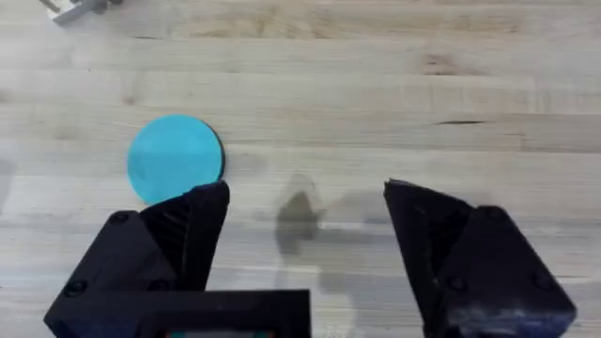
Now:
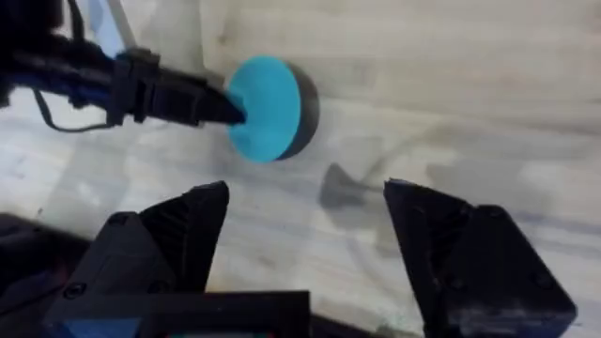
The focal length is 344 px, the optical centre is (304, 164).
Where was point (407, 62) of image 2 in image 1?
[301, 107]
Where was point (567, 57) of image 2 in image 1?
[416, 94]
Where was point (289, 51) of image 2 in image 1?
[198, 106]
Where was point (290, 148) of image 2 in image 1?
hidden
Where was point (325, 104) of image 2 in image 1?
[236, 149]
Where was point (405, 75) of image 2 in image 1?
[302, 117]
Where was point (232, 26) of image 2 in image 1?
[141, 88]
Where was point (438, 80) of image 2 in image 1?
[328, 119]
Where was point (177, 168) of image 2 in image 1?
[85, 232]
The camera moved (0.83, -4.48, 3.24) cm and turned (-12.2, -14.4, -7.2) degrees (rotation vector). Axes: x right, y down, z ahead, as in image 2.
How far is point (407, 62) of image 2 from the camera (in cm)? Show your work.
Same point in image 1: (301, 107)
Lens distortion: small
With the camera's turn undone = (301, 107) rotated by (12.2, 14.4, 7.2) degrees = (405, 30)
Disparity in y = 30 - 62 = -32 px
Pixels from centre = 30 - 164 = -134 px
Depth = (focal length * move down - pixels from centre * move ahead) / disparity = (344 * (-4.48) - (-134) * 3.24) / (-32) = (-1541.12 - (-434.16)) / (-32) = -1106.96 / (-32) = 34.6 cm
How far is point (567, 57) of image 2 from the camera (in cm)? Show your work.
Same point in image 1: (416, 94)
Lens distortion: small
With the camera's turn undone = (416, 94) rotated by (12.2, 14.4, 7.2) degrees = (551, 22)
Disparity in y = 22 - 57 = -35 px
Pixels from centre = 22 - 164 = -142 px
Depth = (focal length * move down - pixels from centre * move ahead) / disparity = (344 * (-4.48) - (-142) * 3.24) / (-35) = (-1541.12 - (-460.08)) / (-35) = -1081.04 / (-35) = 30.9 cm
